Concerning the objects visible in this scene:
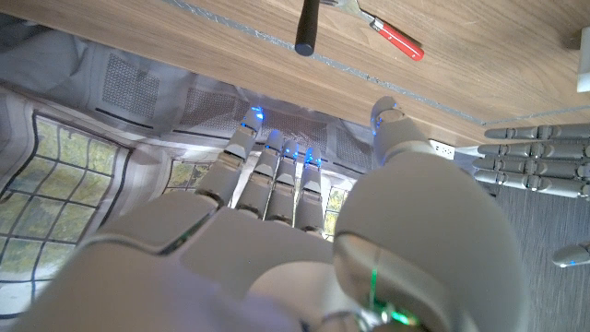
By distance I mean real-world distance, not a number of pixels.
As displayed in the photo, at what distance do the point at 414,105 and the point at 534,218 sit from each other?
1.56 metres

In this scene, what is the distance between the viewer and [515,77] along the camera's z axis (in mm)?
347

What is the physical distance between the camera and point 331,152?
645 mm

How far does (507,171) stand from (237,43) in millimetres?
471

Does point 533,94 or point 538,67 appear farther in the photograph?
point 533,94

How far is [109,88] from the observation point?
0.49 m

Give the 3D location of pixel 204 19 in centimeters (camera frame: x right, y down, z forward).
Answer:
(-15.7, -23.6, 34.1)

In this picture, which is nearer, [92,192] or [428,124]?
[92,192]

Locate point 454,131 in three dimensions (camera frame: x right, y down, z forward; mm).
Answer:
(485, -120, 635)

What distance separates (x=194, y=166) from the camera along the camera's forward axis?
20.99 inches

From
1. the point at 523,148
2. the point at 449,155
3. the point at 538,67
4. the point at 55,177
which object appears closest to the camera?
the point at 523,148

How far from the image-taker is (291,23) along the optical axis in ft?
1.03

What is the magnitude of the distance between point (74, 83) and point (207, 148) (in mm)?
318

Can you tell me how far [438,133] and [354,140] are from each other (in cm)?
27.1

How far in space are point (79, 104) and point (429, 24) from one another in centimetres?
71.2

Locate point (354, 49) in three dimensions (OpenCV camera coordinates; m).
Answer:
(0.094, -0.194, 0.347)

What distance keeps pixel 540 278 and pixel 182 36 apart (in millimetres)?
2162

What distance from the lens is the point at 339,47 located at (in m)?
0.35

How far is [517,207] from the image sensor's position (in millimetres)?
1422

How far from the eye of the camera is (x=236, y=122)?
55.8cm

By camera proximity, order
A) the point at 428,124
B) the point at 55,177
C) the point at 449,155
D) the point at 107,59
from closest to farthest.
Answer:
the point at 55,177 < the point at 107,59 < the point at 428,124 < the point at 449,155

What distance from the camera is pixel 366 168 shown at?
2.357ft

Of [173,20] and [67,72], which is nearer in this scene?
[173,20]
